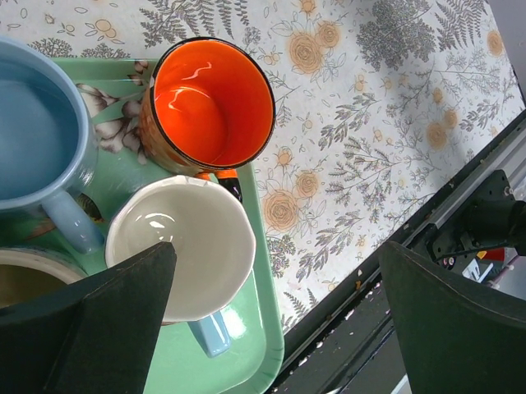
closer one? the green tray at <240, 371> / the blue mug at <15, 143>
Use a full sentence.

The nearer to the camera, of the green tray at <240, 371> and the blue mug at <15, 143>, is the blue mug.

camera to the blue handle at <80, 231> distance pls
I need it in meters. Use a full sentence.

The distance between the lens and the blue handle at <80, 231> is 0.203 meters.

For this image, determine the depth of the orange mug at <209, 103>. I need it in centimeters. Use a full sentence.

Along the camera's viewing axis, the orange mug at <209, 103> is 31.6 centimeters out.

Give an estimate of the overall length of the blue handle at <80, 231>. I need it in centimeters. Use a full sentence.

Based on the photo, the length of the blue handle at <80, 231> is estimated at 4.0 centimeters.

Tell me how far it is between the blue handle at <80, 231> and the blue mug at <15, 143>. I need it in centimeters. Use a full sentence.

The distance separating the blue handle at <80, 231> and the blue mug at <15, 143> is roughly 10.3 centimeters.

